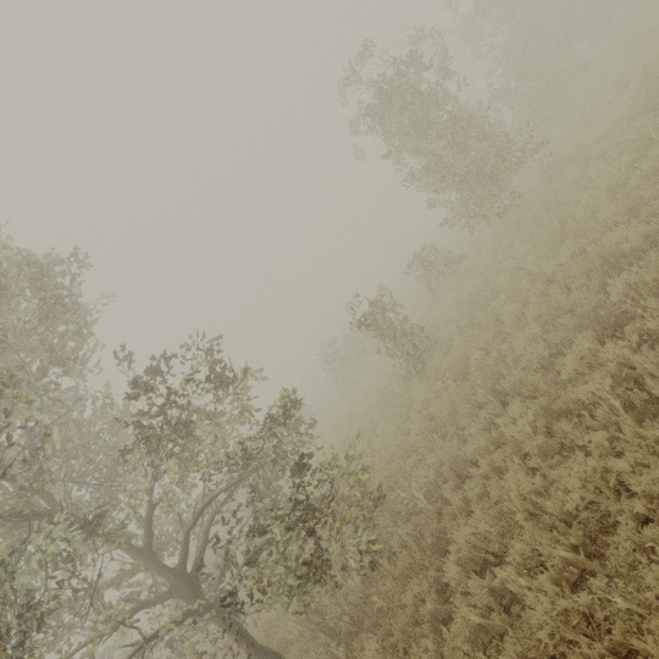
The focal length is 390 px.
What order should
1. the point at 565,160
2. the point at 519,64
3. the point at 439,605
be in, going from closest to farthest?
1. the point at 439,605
2. the point at 565,160
3. the point at 519,64

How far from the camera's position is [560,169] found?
12.9 metres

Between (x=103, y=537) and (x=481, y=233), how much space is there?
16.3 m

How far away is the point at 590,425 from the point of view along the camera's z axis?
4813mm

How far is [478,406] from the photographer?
801 cm

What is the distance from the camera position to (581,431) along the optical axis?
510cm

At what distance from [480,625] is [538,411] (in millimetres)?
3009

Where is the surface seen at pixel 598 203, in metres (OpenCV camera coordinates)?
(5.55, -2.57, 8.25)

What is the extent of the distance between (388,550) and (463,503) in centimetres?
189

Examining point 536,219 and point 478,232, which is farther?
point 478,232

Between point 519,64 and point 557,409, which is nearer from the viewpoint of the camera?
point 557,409

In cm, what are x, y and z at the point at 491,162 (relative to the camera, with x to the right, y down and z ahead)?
(478, -486, 1185)

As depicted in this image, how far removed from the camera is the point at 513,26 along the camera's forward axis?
18455mm

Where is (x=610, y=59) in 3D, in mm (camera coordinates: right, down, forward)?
(10349, -9860, 15041)

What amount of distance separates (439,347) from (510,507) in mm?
7593

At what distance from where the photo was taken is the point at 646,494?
354 cm

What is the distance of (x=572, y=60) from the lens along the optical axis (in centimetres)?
1788

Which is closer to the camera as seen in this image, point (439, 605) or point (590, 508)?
point (590, 508)

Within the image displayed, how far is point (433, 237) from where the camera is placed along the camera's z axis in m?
31.0

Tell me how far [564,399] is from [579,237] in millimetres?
4478

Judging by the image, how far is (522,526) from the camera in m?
4.72

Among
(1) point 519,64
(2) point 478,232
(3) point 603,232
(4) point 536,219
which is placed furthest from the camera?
(1) point 519,64

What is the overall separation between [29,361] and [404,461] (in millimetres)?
9004
